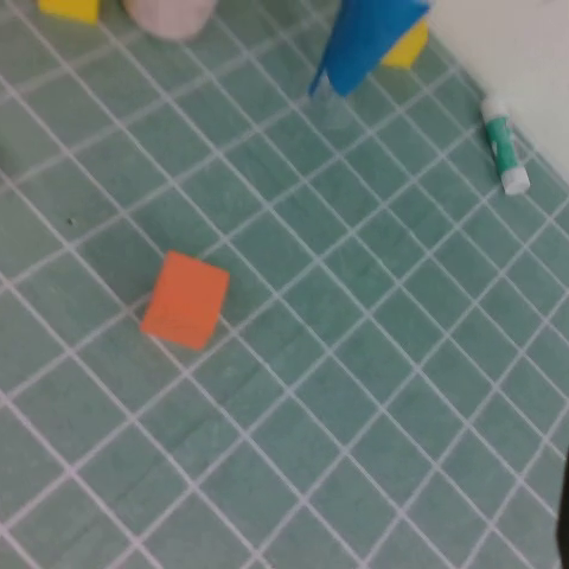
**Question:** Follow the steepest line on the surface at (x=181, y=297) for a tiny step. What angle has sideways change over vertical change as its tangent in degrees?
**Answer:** ~84 degrees

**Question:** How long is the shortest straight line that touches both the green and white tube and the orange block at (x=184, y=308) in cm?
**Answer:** ~29 centimeters

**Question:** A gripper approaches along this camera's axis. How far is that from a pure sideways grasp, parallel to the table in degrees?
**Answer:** ~55 degrees

